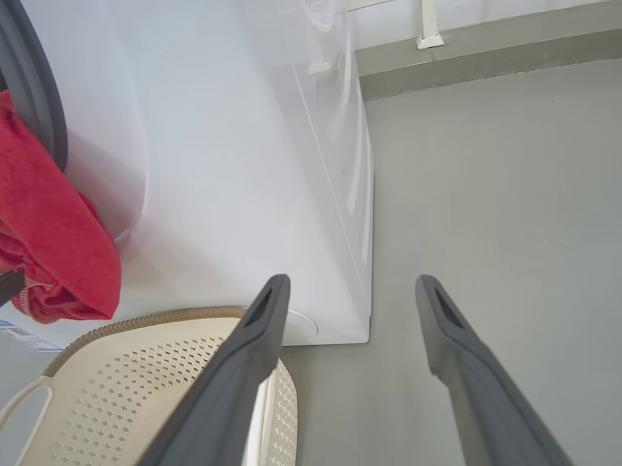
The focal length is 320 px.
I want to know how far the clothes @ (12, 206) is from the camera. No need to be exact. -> 9 in from the camera.
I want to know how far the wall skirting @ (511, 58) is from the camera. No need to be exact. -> 33 in from the camera.
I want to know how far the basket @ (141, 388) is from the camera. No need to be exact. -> 18 in from the camera.
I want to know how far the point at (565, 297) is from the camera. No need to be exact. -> 15 in from the camera.
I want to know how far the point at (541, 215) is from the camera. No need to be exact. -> 20 in from the camera.
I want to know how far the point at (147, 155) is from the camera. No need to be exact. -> 9 in from the camera.
